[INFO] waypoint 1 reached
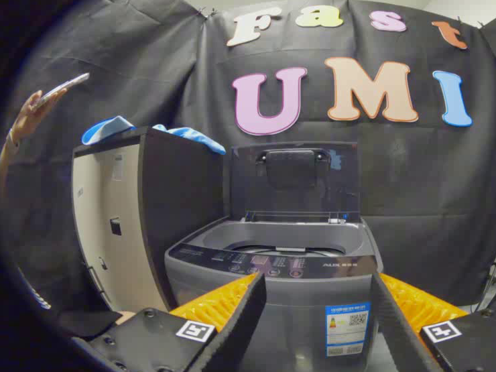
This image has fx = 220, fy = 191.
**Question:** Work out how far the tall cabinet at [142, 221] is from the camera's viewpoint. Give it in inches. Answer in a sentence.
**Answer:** The range from the camera to the tall cabinet at [142, 221] is 13.5 in.

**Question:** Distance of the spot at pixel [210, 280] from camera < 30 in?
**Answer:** Yep

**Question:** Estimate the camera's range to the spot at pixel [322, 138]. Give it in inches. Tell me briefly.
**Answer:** The spot at pixel [322, 138] sits 26.7 in from the camera.

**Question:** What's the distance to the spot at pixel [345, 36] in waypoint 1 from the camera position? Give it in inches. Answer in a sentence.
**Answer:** From the lens, the spot at pixel [345, 36] in waypoint 1 is about 24.6 in away.

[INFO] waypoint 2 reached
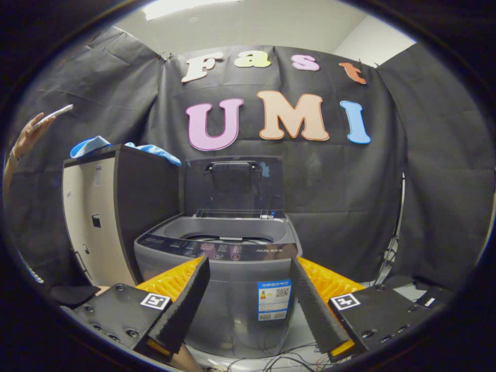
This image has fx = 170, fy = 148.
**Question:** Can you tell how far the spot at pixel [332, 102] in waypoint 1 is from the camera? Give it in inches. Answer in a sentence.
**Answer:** From where the picture was taken, the spot at pixel [332, 102] in waypoint 1 is about 25.8 in away.

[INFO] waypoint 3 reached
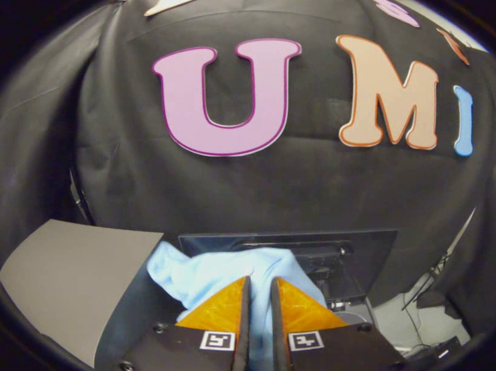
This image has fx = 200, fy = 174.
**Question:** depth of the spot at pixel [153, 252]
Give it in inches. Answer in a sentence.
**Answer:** From where the picture was taken, the spot at pixel [153, 252] is about 9.6 in away.

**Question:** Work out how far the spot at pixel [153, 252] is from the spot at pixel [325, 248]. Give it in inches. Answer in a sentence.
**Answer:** A string stretched from the spot at pixel [153, 252] to the spot at pixel [325, 248] would measure 10.3 in.

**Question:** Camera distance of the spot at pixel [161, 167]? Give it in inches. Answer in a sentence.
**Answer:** The spot at pixel [161, 167] appears at a camera distance of 18.3 in.

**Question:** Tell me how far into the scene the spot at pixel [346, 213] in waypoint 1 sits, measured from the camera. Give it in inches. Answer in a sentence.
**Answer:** Relative to the camera, the spot at pixel [346, 213] in waypoint 1 sits at a depth of 19.8 in.

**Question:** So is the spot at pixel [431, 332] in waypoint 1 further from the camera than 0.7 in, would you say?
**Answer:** Yep

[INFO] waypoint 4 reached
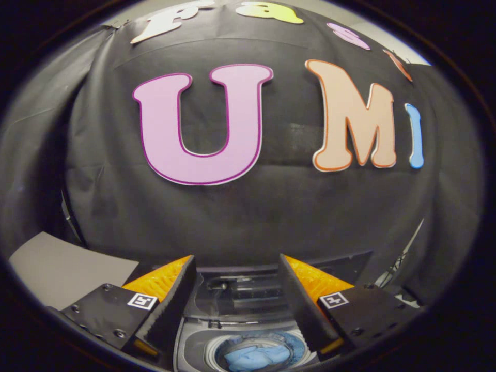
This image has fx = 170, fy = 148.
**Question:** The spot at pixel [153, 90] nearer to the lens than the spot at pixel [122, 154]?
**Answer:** Yep

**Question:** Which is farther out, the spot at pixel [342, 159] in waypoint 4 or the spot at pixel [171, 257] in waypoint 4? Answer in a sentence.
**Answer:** Comparing how far the spot at pixel [342, 159] in waypoint 4 and the spot at pixel [171, 257] in waypoint 4 are from the camera, the farther is the spot at pixel [171, 257] in waypoint 4.

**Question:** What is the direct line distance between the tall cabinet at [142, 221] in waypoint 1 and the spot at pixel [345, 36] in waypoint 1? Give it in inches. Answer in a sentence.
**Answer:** The estimated distance from the spot at pixel [345, 36] in waypoint 1 to the tall cabinet at [142, 221] in waypoint 1 is 37.7 in.

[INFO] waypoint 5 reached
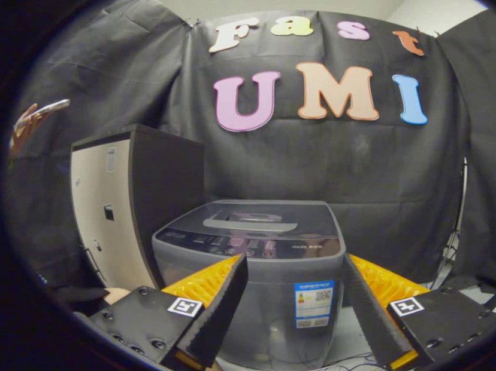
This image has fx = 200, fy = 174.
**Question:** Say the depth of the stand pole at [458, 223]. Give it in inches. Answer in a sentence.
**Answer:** Looking through the camera, the stand pole at [458, 223] is about 21.4 in away.

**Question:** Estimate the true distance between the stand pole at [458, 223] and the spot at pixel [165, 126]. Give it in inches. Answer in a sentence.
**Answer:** The stand pole at [458, 223] and the spot at pixel [165, 126] are 62.9 in apart.

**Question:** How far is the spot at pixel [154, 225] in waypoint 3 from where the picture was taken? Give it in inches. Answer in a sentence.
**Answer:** The spot at pixel [154, 225] in waypoint 3 lies at roughly 21.6 in from the camera.

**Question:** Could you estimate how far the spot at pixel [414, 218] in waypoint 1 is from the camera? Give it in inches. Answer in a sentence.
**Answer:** The spot at pixel [414, 218] in waypoint 1 appears at a camera distance of 22.4 in.

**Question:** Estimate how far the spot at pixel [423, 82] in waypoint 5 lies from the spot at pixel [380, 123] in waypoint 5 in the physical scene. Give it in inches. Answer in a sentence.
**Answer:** The 3D distance between the spot at pixel [380, 123] in waypoint 5 and the spot at pixel [423, 82] in waypoint 5 comes to 15.7 in.

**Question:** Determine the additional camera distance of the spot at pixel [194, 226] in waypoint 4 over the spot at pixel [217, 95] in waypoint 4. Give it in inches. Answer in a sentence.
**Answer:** The spot at pixel [194, 226] in waypoint 4 is more remote from the camera than the spot at pixel [217, 95] in waypoint 4 by 3.9 in.

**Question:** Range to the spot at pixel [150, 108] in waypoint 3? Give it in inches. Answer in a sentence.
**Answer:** Relative to the camera, the spot at pixel [150, 108] in waypoint 3 sits at a depth of 15.7 in.

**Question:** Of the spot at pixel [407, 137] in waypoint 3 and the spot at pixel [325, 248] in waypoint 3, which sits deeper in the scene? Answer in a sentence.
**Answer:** Between the spot at pixel [407, 137] in waypoint 3 and the spot at pixel [325, 248] in waypoint 3, the more distant from the lens is the spot at pixel [407, 137] in waypoint 3.

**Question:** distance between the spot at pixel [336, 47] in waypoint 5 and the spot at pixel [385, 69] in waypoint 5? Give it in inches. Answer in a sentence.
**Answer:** From the spot at pixel [336, 47] in waypoint 5 to the spot at pixel [385, 69] in waypoint 5 it is 10.3 in.

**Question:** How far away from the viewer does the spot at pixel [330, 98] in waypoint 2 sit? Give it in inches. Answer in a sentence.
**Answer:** Along the camera's viewing axis, the spot at pixel [330, 98] in waypoint 2 is 27.1 in out.

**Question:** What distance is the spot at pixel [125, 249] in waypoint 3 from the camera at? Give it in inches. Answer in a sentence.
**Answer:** The spot at pixel [125, 249] in waypoint 3 is at a depth of 9.7 in.

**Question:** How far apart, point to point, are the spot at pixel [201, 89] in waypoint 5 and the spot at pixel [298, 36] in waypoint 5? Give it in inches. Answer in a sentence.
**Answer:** The distance from the spot at pixel [201, 89] in waypoint 5 to the spot at pixel [298, 36] in waypoint 5 is 21.9 in.

